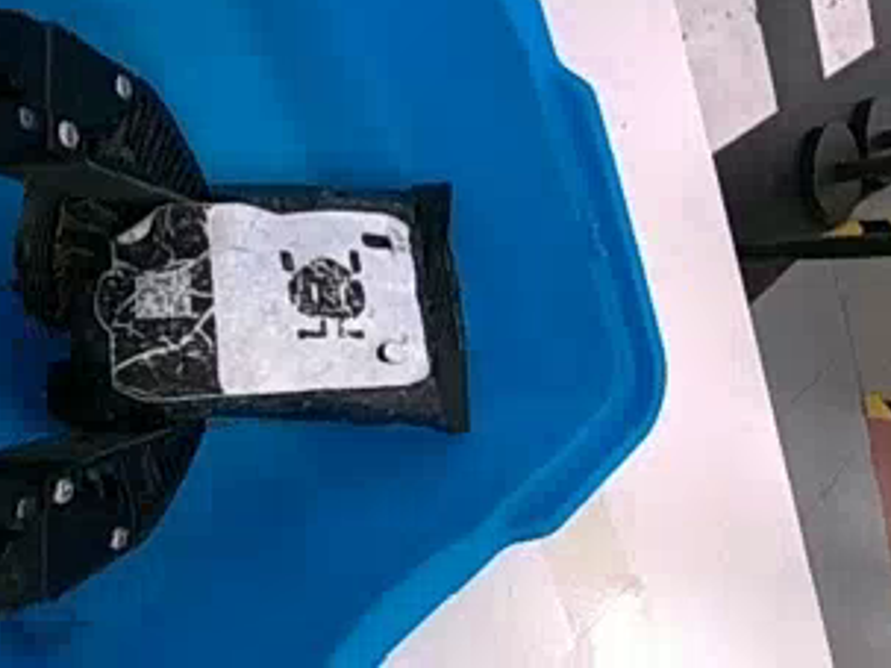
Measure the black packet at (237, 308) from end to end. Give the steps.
True size ≈ 12.6 cm
Endpoints: (42, 308), (460, 308)
Size in the image = 460 − 42 = 418 px
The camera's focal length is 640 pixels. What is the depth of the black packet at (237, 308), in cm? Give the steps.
Depth = focal length × true size ÷ size in the image = 640 × 12.6 ÷ 418 = 19.3 cm
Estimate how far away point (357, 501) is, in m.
0.210
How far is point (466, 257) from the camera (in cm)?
24.0
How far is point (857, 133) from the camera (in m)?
2.144
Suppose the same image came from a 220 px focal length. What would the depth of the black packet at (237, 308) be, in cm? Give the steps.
Depth = focal length × true size ÷ size in the image = 220 × 12.6 ÷ 418 = 6.6 cm
